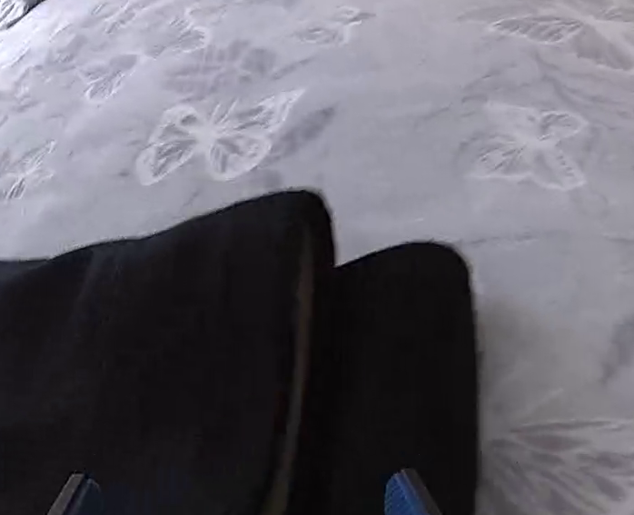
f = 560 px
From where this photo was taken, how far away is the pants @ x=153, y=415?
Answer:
approximately 16cm
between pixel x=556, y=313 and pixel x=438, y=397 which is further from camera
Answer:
pixel x=556, y=313
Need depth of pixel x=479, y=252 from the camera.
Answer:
approximately 23cm
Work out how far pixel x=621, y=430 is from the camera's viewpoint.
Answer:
approximately 16cm
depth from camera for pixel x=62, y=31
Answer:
approximately 68cm
